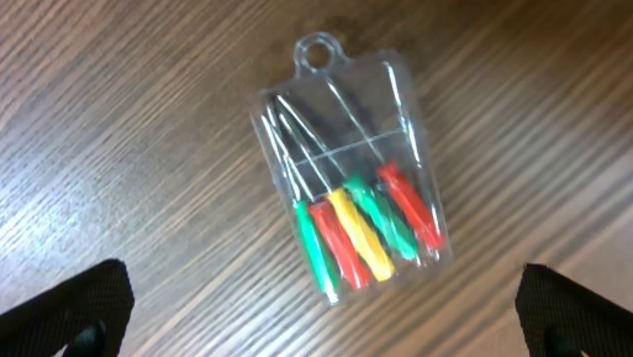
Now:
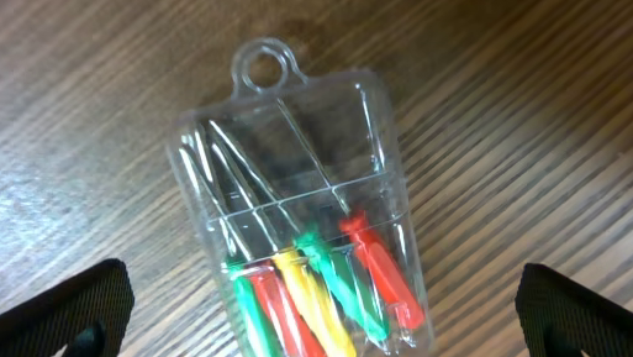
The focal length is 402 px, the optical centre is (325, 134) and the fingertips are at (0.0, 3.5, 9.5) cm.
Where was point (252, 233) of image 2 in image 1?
[311, 178]
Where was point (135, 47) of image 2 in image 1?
[219, 43]
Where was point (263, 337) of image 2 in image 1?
[321, 257]
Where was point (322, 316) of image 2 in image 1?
[367, 240]
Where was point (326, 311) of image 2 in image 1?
[369, 237]
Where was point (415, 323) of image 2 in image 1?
[438, 244]
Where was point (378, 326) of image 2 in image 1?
[409, 247]
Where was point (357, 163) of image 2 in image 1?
[387, 124]
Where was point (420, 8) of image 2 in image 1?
[429, 2]
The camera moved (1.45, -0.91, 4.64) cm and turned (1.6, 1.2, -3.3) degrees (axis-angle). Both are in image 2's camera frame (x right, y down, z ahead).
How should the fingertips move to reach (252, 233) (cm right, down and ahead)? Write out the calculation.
Match in image 1: (311, 178)
Lens distortion: small
With the camera's turn undone = (311, 178) rotated by (-1.6, -1.2, 3.3) degrees = (300, 188)
Shift in x = 300 - 252 = 48 px
Pixels from centre = 300 - 325 = -25 px
Depth = (focal length * move right - pixels from centre * move ahead) / shift = (402 * 1.45 - (-25) * 4.64) / 48 = (582.9 - (-116)) / 48 = 698.9 / 48 = 14.6 cm
Right of the camera = (x - centre x) * depth / focal length = (252 - 325) * 14.6 / 402 = -2.7 cm
Down from the camera = (y - centre y) * depth / focal length = (233 - 134) * 14.6 / 402 = 3.6 cm
Offset = (right, down, depth) - fingertips = (-2.7, 3.6, 14.6) - (0.0, 3.5, 9.5) = (-2.7, 0.1, 5.1) cm
Is that point where the fingertips would close? no
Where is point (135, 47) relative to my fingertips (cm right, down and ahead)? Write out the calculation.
Match in image 1: (219, 43)
Lens distortion: small
With the camera's turn undone = (219, 43) rotated by (-1.6, -1.2, 3.3) degrees = (216, 48)
Shift in x = 216 - 135 = 81 px
Pixels from centre = 216 - 325 = -109 px
Depth = (focal length * move right - pixels from centre * move ahead) / shift = (402 * 1.45 - (-109) * 4.64) / 81 = (582.9 - (-505.76)) / 81 = 1088.66 / 81 = 13.4 cm
Right of the camera = (x - centre x) * depth / focal length = (135 - 325) * 13.4 / 402 = -6.3 cm
Down from the camera = (y - centre y) * depth / focal length = (47 - 134) * 13.4 / 402 = -2.9 cm
Offset = (right, down, depth) - fingertips = (-6.3, -2.9, 13.4) - (0.0, 3.5, 9.5) = (-6.3, -6.4, 3.9) cm
Is that point where the fingertips would close? no
